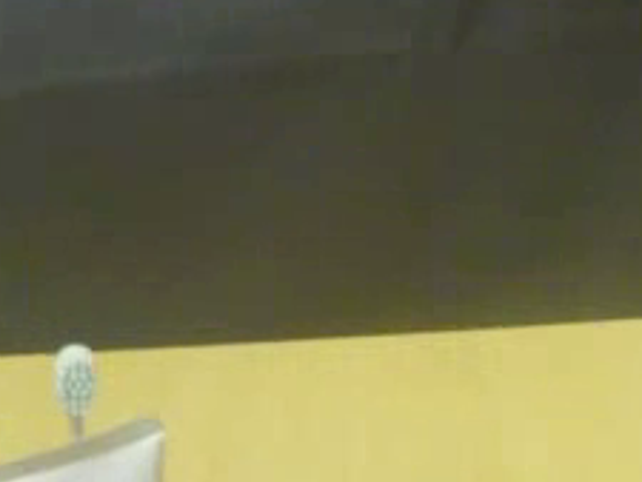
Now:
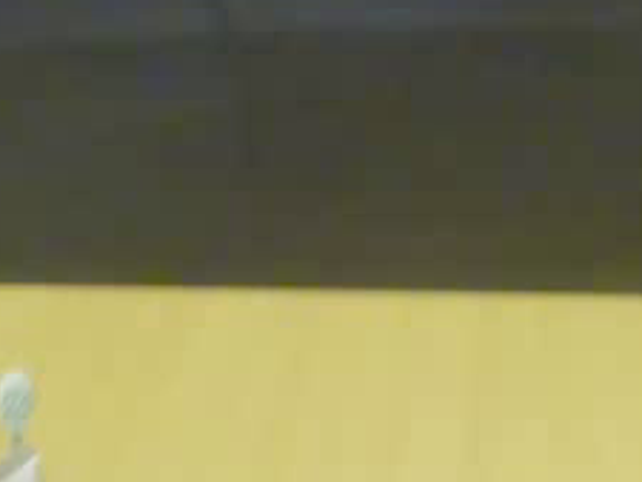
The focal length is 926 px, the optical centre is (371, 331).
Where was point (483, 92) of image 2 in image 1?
[227, 134]
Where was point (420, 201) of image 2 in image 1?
[178, 254]
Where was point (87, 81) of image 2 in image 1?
out of view
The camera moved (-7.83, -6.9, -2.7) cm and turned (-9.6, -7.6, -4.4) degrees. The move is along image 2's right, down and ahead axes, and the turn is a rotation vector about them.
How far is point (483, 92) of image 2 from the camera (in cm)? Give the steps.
In image 1: (227, 134)
Lens distortion: too large to triangulate
Depth ~ 60.1 cm
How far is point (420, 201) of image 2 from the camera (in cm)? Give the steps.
In image 1: (178, 254)
Lens distortion: too large to triangulate
Depth ~ 66.4 cm
